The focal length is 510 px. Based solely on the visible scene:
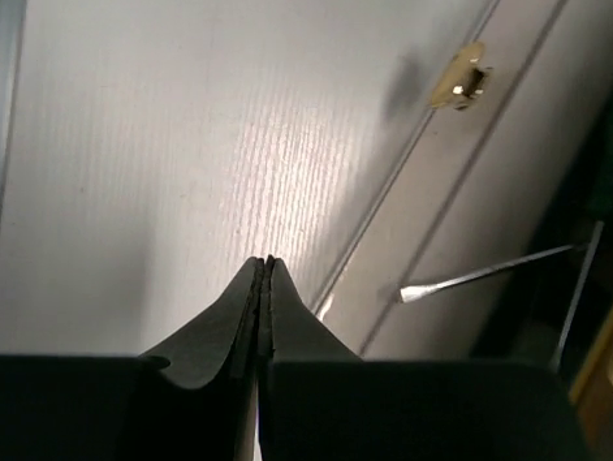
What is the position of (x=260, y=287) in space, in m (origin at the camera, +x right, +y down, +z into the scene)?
(-0.011, 0.013, 0.118)

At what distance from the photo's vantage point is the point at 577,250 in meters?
0.306

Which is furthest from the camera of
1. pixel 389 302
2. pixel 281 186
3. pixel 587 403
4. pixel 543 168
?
pixel 543 168

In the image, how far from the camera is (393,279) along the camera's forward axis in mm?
301

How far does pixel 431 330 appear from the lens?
310mm

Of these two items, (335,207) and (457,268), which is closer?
(335,207)

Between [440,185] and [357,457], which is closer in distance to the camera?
[357,457]

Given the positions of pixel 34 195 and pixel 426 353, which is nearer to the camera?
pixel 34 195

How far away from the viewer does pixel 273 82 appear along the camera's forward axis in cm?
27.5

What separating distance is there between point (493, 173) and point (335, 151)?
0.103 metres

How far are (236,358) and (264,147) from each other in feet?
0.681

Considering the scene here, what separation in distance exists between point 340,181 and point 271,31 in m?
0.090

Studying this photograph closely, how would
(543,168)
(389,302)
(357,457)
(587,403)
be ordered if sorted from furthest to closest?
1. (543,168)
2. (389,302)
3. (587,403)
4. (357,457)

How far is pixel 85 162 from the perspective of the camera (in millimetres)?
253

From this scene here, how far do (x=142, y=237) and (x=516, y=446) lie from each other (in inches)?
9.91

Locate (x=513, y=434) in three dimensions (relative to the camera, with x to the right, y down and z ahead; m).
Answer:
(0.012, 0.012, 0.031)

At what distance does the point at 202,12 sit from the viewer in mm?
263

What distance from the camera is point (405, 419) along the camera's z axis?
1.24 inches

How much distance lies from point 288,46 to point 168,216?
0.372 ft

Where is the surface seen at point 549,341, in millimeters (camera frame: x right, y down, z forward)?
(136, 62, 290)

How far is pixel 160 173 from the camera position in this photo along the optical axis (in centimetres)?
26.3

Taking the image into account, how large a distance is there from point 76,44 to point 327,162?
0.473 feet

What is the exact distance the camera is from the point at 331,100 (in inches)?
11.20
